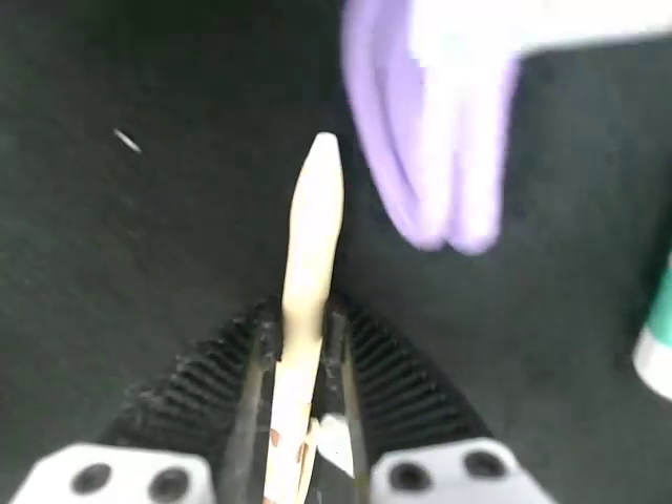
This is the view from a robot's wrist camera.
1. Could you check which is nearer to the camera, the surface at [146, 316] or the surface at [99, 54]?
The surface at [99, 54].
2. the camera and the pale pen at pixel [307, 263] more than 6cm apart?
Yes.
3. Tell me how far into the scene the surface at [580, 196] sits, measured from the camera.
Approx. 10.7cm.
4. For my depth test, please say which of the surface at [557, 379] and the surface at [37, 124] is the farther object.
The surface at [557, 379].
5. Let me know the depth of the surface at [223, 227].
Approx. 11.7cm.
6. Judging from the image, how far is the pale pen at pixel [307, 263] from the surface at [37, 124]?
Approx. 6.8cm.
7. depth from camera for the surface at [558, 279]
Approx. 11.8cm.
